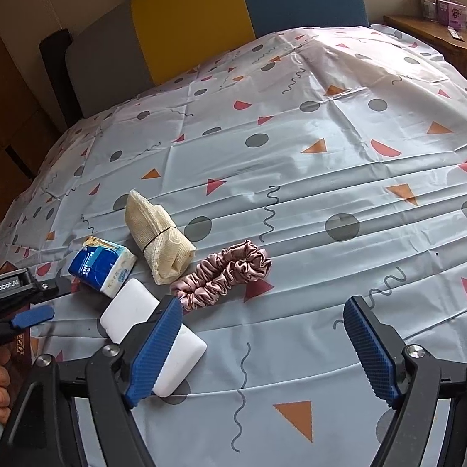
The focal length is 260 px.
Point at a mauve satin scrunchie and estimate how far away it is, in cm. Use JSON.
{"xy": [237, 264], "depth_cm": 20.1}
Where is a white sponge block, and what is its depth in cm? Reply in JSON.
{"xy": [133, 303], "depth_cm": 19.4}
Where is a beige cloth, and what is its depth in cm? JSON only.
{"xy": [165, 247], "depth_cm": 21.0}
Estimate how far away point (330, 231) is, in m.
0.217
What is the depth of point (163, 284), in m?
0.224
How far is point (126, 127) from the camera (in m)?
0.463
